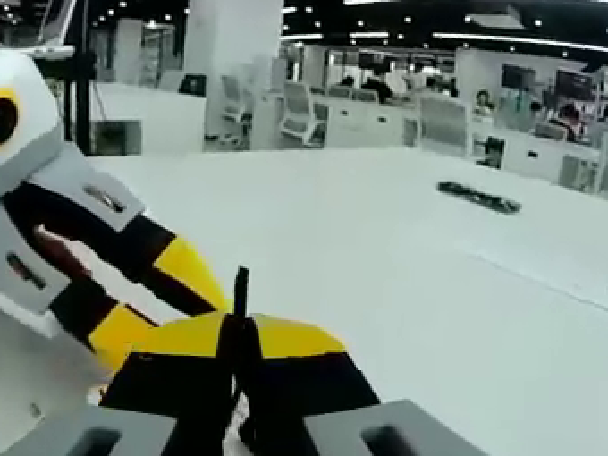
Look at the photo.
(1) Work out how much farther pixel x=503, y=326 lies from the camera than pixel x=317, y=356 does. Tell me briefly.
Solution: My estimate is 16.2 cm.
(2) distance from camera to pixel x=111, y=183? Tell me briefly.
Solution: About 17.8 cm from the camera.
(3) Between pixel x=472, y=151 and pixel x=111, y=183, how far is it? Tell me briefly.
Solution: 242.8 cm or so.
